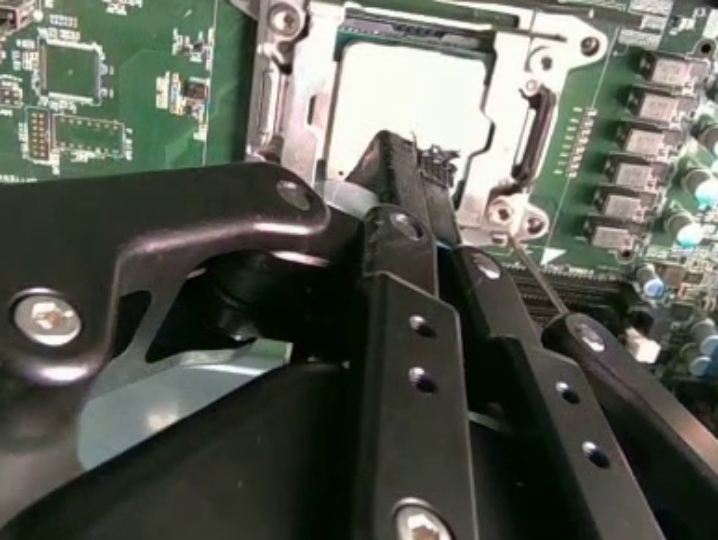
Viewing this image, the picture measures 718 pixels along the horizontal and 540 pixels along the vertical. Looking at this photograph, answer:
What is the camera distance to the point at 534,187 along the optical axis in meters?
0.217

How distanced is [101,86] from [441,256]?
0.401ft

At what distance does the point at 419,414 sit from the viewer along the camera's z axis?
7.9 cm

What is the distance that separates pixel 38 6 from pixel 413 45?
100 mm

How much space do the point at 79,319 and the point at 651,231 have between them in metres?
0.195

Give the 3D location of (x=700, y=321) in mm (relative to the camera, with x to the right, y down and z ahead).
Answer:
(113, 17, 245)

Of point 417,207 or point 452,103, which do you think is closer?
point 417,207

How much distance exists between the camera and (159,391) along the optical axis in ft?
0.739

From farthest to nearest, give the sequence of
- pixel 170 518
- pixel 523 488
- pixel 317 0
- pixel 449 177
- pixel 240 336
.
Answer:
pixel 449 177
pixel 317 0
pixel 240 336
pixel 523 488
pixel 170 518

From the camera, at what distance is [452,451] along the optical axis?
7.6cm

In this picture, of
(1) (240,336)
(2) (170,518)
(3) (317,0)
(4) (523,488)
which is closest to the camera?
(2) (170,518)

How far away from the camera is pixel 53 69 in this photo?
0.198 meters

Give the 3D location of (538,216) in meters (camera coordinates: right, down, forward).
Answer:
(0.054, -0.016, 0.223)

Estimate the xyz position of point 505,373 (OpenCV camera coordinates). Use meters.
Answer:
(0.019, 0.014, 0.100)

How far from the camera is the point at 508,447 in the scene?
9.1cm

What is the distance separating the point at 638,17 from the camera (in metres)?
0.192

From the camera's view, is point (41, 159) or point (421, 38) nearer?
point (421, 38)

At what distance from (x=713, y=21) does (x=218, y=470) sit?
0.184 meters

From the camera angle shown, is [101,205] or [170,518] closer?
[170,518]

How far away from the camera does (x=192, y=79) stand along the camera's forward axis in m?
0.200

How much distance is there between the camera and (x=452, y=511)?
69mm

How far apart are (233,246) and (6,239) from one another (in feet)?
0.105

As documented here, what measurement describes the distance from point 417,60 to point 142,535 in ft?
0.502
